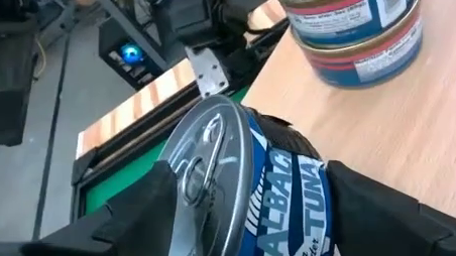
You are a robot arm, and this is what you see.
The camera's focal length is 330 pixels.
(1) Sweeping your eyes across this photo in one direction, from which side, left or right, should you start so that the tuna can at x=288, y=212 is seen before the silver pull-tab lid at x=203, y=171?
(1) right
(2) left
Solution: 1
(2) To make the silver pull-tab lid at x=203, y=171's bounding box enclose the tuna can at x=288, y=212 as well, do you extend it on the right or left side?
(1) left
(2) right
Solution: 2
